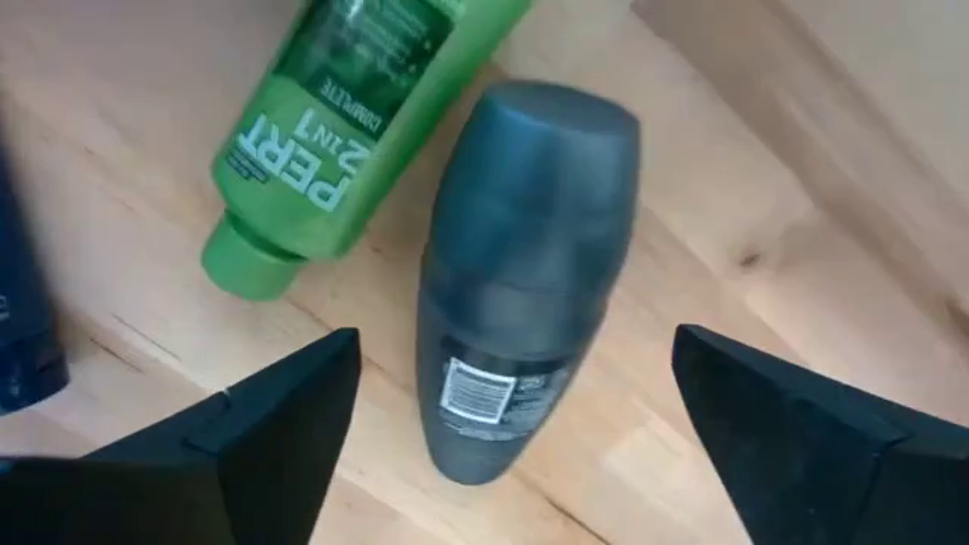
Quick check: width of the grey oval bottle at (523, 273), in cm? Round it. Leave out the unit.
5
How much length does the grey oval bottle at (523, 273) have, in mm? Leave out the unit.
113
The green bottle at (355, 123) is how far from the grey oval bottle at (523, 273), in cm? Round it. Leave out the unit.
5
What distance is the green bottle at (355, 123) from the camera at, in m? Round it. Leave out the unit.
0.10
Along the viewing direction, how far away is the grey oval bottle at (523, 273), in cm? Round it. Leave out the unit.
11
